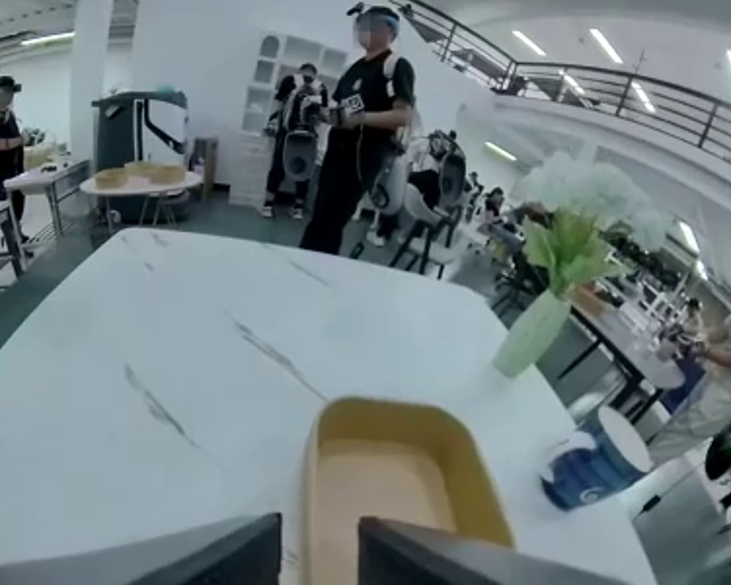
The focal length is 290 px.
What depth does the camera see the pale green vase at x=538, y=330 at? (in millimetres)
Roughly 362mm
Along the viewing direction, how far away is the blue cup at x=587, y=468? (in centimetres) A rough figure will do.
Roughly 19cm
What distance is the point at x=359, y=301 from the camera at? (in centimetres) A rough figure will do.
Roughly 43cm
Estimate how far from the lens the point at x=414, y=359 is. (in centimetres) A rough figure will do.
Roughly 34cm
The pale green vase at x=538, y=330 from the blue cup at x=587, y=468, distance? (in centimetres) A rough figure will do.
Roughly 19cm
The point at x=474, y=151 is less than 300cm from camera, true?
No
